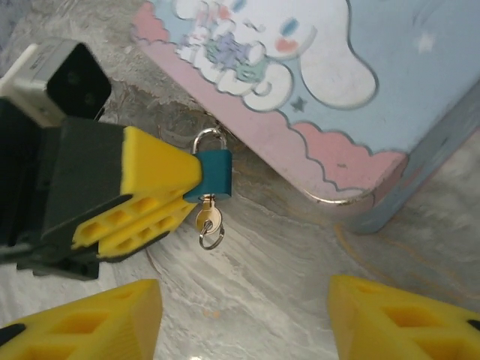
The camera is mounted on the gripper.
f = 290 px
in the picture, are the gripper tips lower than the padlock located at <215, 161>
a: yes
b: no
a
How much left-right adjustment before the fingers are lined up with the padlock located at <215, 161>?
0.014 m left
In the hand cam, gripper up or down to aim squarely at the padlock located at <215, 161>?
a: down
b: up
b
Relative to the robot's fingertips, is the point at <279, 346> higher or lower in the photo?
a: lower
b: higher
a
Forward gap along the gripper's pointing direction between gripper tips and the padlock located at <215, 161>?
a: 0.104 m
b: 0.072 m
b
